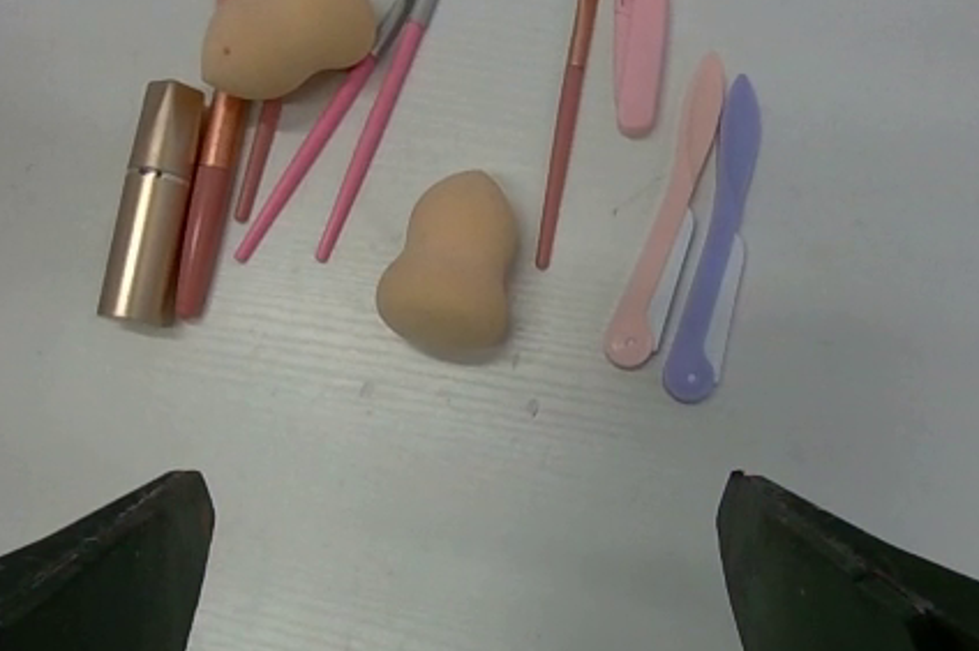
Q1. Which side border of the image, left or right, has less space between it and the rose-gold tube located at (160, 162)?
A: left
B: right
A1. A: left

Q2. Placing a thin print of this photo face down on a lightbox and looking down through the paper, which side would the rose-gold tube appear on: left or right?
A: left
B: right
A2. B: right

